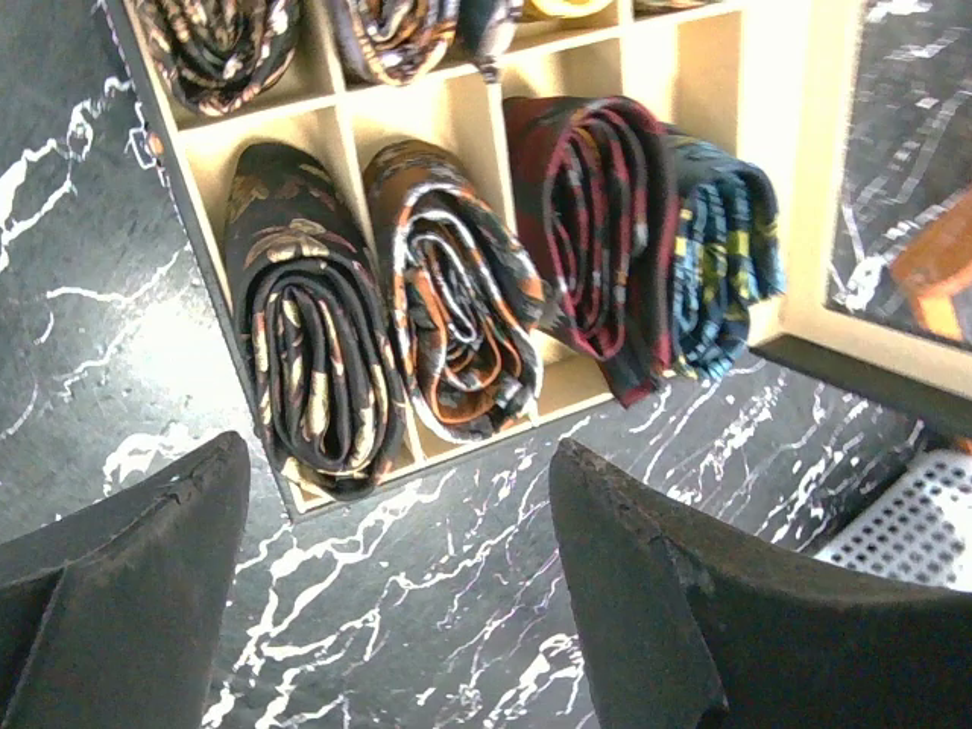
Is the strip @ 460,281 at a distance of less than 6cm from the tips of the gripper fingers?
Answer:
No.
